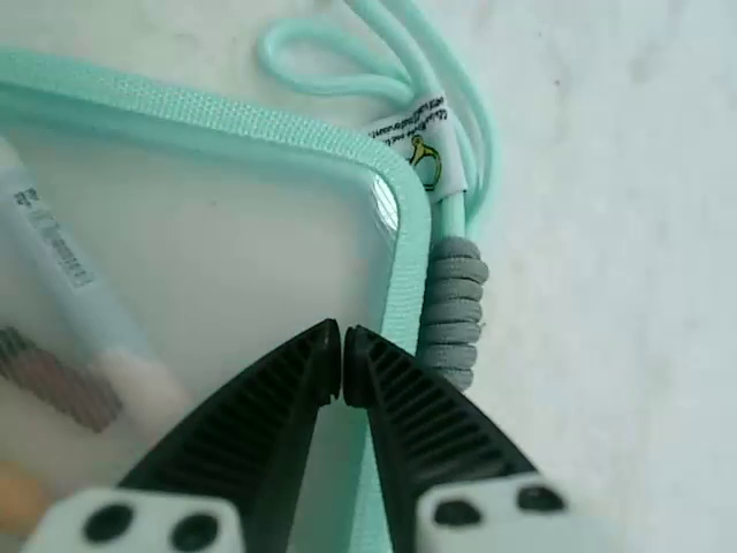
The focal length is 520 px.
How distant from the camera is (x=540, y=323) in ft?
0.506

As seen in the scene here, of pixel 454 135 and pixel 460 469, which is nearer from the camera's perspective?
pixel 460 469

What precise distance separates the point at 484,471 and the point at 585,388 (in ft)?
0.258

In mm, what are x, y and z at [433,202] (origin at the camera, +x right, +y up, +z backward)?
(16, 22, -154)

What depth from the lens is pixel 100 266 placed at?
0.470 feet

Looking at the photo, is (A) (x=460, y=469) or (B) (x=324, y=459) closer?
(A) (x=460, y=469)

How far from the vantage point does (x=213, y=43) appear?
0.507ft

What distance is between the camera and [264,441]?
95mm

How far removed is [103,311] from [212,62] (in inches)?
3.06

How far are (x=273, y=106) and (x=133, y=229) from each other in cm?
5.4

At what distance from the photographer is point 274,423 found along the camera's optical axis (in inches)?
3.96

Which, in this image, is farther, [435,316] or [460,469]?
[435,316]

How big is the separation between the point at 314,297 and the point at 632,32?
5.37 inches

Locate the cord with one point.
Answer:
(453, 304)

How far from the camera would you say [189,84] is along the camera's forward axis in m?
0.152

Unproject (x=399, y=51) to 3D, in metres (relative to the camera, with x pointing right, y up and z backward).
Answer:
(0.006, 0.068, -0.158)

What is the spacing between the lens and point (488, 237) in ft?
0.521

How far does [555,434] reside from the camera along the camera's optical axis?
15.2 cm
